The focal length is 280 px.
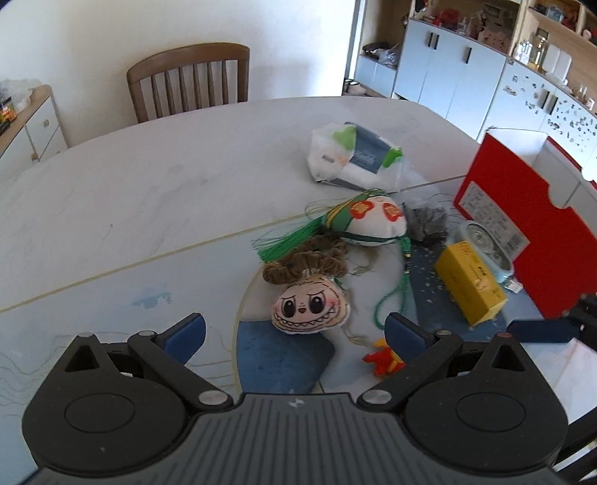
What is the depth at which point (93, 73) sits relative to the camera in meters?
0.658

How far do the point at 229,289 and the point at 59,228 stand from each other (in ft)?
0.760

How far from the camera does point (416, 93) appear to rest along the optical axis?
204.7 centimetres

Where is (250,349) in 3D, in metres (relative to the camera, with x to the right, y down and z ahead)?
(-0.031, 0.071, 0.185)

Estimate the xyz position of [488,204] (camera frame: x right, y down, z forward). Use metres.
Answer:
(0.217, -0.049, 0.257)

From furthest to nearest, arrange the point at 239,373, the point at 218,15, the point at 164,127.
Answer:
1. the point at 218,15
2. the point at 164,127
3. the point at 239,373

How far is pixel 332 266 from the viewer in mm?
189

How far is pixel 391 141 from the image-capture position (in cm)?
39.5

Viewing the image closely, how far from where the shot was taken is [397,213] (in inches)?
8.95

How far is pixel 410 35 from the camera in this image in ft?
5.769

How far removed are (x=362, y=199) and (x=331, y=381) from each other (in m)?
0.151

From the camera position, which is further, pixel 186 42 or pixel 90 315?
pixel 186 42

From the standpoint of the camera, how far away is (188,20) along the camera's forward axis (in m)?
0.700

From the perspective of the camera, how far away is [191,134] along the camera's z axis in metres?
0.365

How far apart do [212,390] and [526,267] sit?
319 mm

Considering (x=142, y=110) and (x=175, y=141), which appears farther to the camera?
(x=142, y=110)

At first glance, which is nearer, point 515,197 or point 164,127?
point 515,197

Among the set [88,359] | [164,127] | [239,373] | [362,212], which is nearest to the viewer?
[88,359]

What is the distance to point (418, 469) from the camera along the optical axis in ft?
0.109

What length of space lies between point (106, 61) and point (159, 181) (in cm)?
86.8

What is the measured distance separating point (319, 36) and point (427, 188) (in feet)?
3.480

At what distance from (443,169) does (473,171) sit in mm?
105

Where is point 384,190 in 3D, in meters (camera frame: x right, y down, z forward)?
(0.100, -0.064, 0.296)
